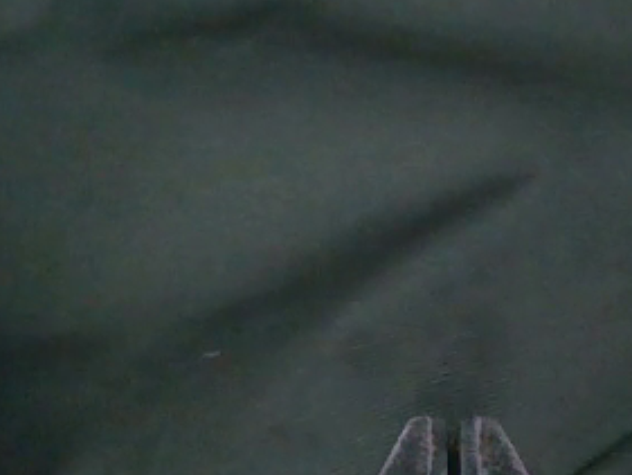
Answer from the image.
The surface at column 32, row 248 lies at roughly 0.288 meters from the camera.
From the viewpoint of this photo, the surface at column 109, row 293 is 0.279 meters away.
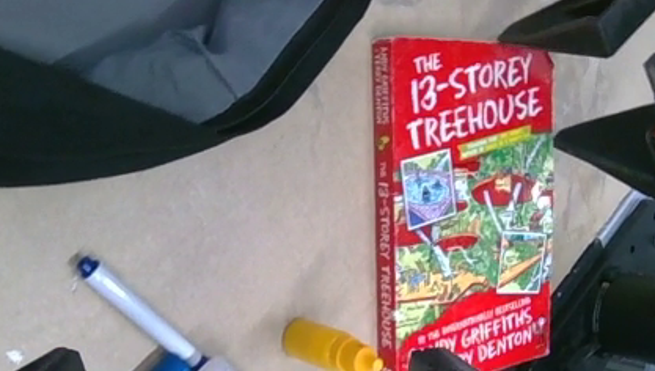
The surface at column 230, row 288 lies at roughly 0.320 meters from the camera.
From the viewpoint of this photo, the surface at column 346, row 106 is 0.362 meters away.
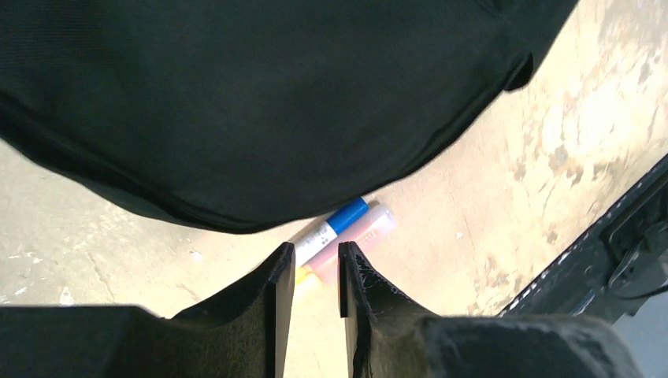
The surface at column 113, row 113 lies at roughly 0.153 meters from the camera.
From the viewpoint of this photo, the surface at column 68, row 113 is 0.143 meters away.
